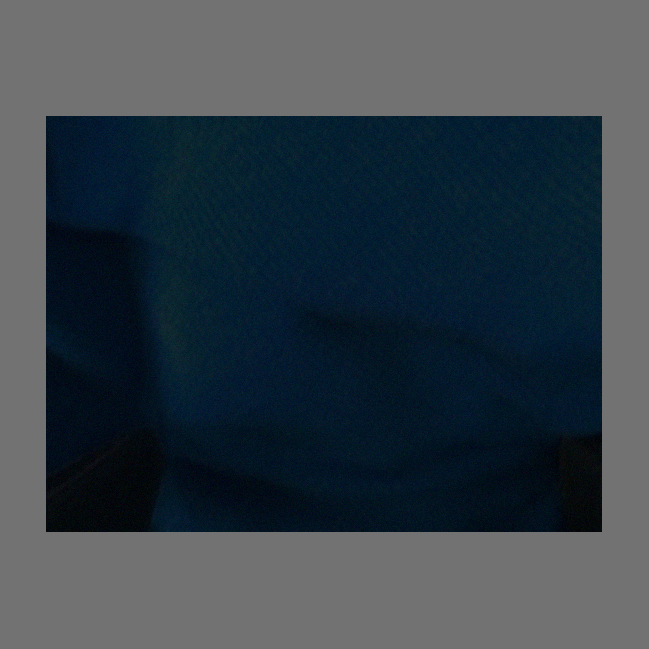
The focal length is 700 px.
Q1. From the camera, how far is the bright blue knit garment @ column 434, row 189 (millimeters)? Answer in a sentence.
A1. From where the picture was taken, the bright blue knit garment @ column 434, row 189 is about 93 mm away.

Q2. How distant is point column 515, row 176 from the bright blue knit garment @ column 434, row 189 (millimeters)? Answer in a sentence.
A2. The direct distance between the bright blue knit garment @ column 434, row 189 and point column 515, row 176 works out to 11 mm.

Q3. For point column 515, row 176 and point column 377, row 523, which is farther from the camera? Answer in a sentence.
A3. When point column 515, row 176 and point column 377, row 523 are compared by camera distance, the farther is point column 377, row 523.

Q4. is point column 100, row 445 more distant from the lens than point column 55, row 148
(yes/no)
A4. yes

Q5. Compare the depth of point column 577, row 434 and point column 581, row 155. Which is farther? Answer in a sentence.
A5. Between point column 581, row 155 and point column 577, row 434, the one that lies farther from the camera is point column 577, row 434.

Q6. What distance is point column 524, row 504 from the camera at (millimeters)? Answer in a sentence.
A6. The estimated depth of point column 524, row 504 from the camera is 128 mm.

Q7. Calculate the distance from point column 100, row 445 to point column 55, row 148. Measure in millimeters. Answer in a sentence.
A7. From point column 100, row 445 to point column 55, row 148 it is 56 mm.

